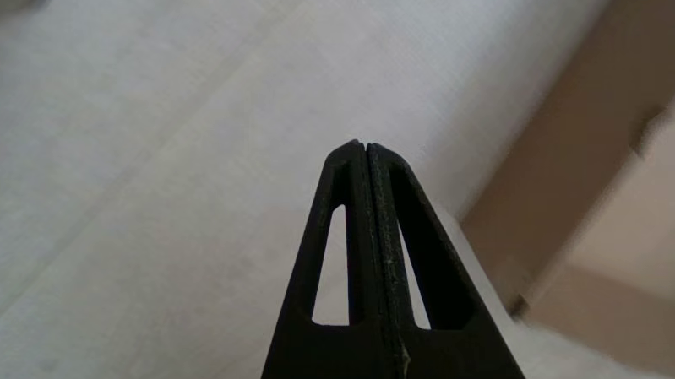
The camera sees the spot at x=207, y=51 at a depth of 408 mm.
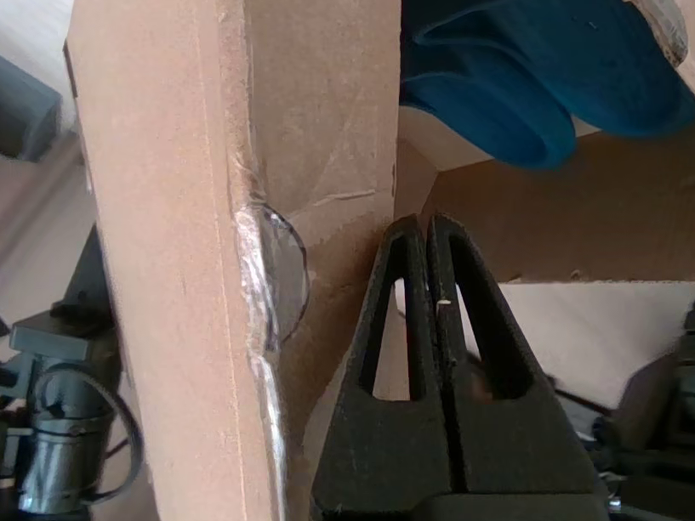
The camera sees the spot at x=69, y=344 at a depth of 406 mm.
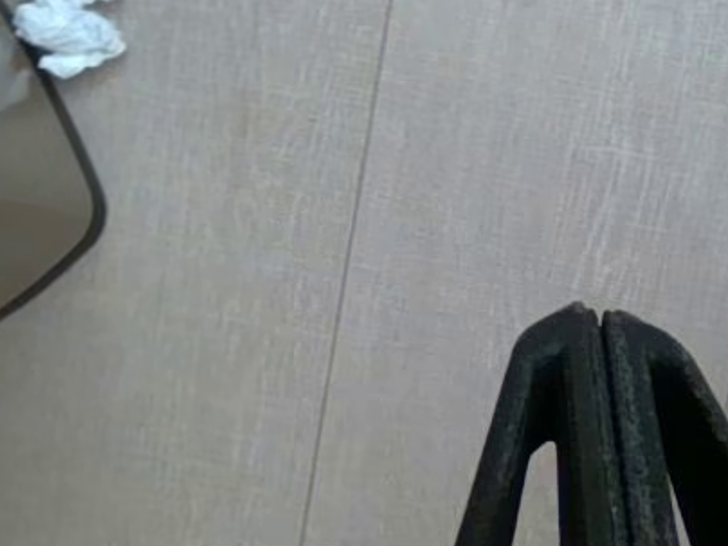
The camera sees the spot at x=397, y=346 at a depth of 610 mm.
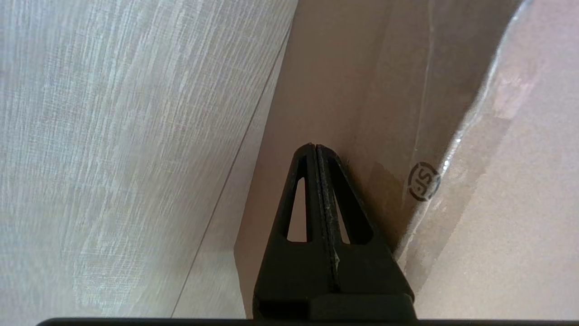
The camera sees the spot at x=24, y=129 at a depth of 186 mm.
